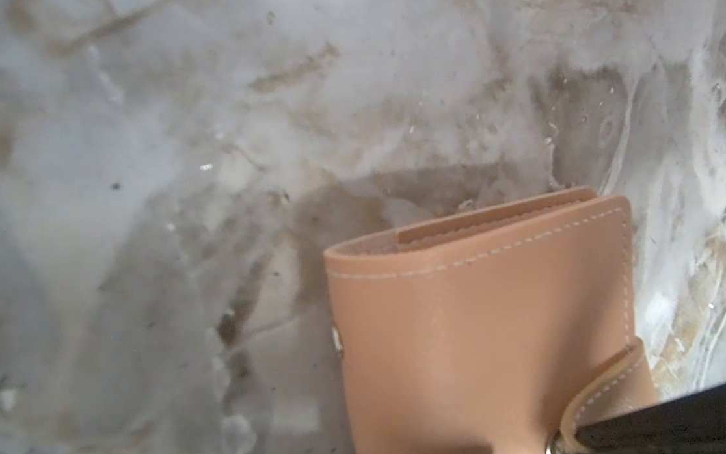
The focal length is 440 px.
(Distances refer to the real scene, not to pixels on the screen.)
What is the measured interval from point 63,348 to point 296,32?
66 millimetres

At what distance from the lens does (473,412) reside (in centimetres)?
8.4

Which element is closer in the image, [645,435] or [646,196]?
[645,435]

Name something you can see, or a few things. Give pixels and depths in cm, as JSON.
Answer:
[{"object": "marble-pattern table", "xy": [114, 34], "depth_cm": 8.0}, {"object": "card holder", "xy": [484, 318], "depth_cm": 8.2}, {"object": "snap strap", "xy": [607, 393], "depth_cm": 9.5}]

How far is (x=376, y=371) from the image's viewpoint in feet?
0.262

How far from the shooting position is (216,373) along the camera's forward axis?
0.287 ft

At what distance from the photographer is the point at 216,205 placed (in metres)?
0.086

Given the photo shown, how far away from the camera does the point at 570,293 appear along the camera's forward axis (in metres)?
0.091

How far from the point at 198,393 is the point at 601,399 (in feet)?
0.284

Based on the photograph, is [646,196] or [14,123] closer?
[14,123]

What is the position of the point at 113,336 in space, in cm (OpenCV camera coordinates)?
(-4.2, 1.8, 8.2)

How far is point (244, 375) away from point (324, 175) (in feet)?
0.130

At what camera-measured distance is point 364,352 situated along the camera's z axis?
0.080 metres

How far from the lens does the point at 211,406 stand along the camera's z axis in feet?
0.287

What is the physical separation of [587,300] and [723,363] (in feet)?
0.312

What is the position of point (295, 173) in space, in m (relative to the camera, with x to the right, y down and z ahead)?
(-0.013, -0.010, 0.090)

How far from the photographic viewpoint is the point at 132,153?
0.082 metres
